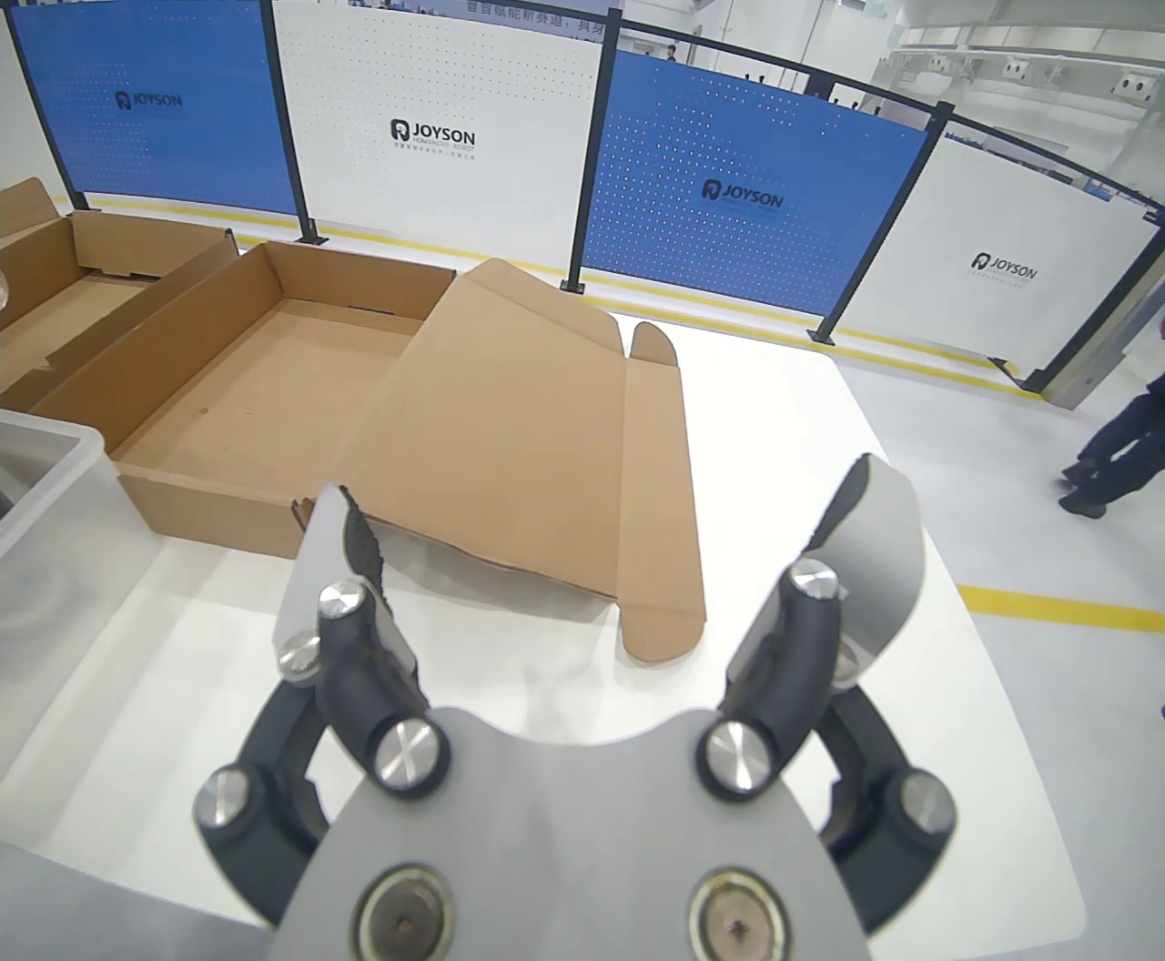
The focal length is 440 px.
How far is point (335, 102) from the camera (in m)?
1.92
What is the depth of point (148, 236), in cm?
44.7
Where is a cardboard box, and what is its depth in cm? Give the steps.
Pixel: (499, 429)
Endpoints: (117, 340), (692, 492)
Size in pixels = sqrt((692 - 117)**2 + (492 - 340)**2) = 595 px
True size ~ 48.3 cm
Distance = focal length * true size / size in pixels = 440 * 48.3 / 595 = 35.7 cm
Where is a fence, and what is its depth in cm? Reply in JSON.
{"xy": [815, 191], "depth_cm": 200.0}
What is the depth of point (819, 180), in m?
1.97
